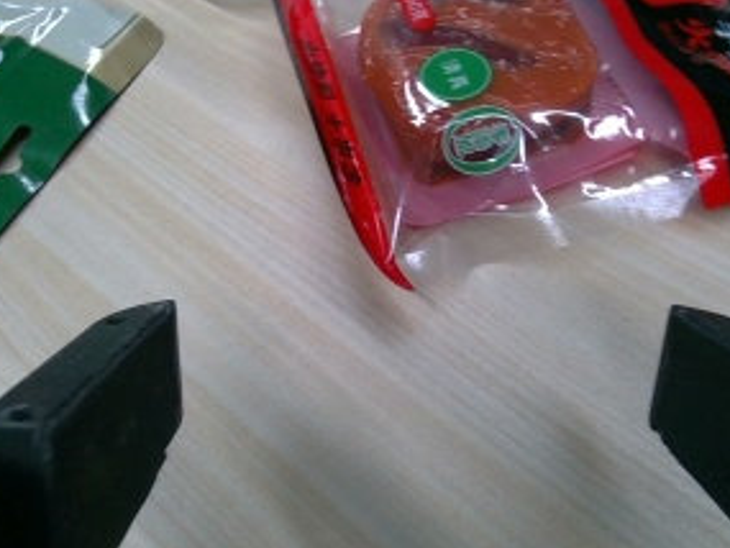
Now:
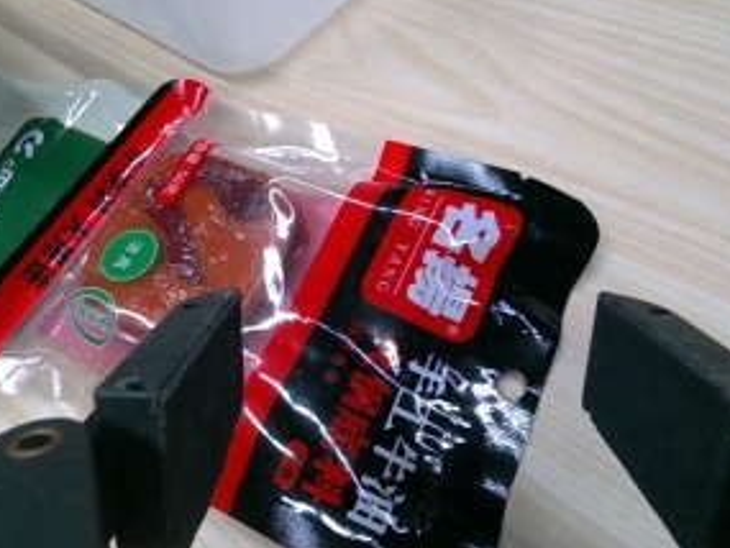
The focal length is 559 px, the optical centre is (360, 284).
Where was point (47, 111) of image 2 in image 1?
[11, 27]
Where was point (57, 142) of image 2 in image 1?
[18, 63]
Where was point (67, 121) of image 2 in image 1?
[33, 40]
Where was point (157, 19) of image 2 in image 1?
out of view
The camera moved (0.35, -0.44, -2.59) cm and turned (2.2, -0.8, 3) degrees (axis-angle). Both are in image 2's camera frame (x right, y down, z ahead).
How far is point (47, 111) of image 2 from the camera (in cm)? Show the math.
Match in image 1: (11, 27)
Lens distortion: small
Corrected for the turn = (11, 27) rotated by (-2.2, 0.8, -3) degrees = (15, 72)
Disparity in y = 72 - 111 = -39 px
Pixels from centre = 72 - 284 = -212 px
Depth = (focal length × move down - pixels from centre × move ahead) / disparity = (559 × (-0.44) - (-212) × (-2.59)) / (-39) = (-245.96 - 549.08) / (-39) = -795.04 / (-39) = 20.4 cm
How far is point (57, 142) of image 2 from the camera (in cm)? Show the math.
Match in image 1: (18, 63)
Lens distortion: small
Corrected for the turn = (18, 63) rotated by (-2.2, 0.8, -3) degrees = (23, 107)
Disparity in y = 107 - 142 = -35 px
Pixels from centre = 107 - 284 = -177 px
Depth = (focal length × move down - pixels from centre × move ahead) / disparity = (559 × (-0.44) - (-177) × (-2.59)) / (-35) = (-245.96 - 458.43) / (-35) = -704.39 / (-35) = 20.1 cm
